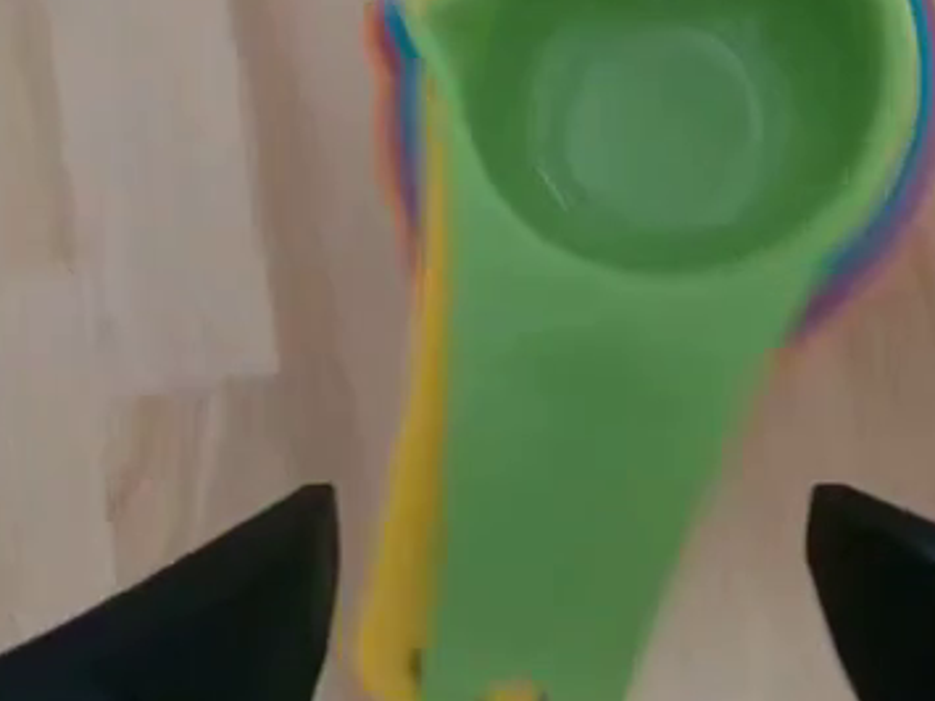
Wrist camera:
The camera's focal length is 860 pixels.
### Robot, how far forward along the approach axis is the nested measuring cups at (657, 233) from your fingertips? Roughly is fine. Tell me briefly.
About 30 millimeters.

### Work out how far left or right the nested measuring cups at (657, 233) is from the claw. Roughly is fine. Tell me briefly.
About 12 millimeters to the right.

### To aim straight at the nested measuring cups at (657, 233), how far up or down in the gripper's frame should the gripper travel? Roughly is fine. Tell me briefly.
Offset is 30 millimeters up.

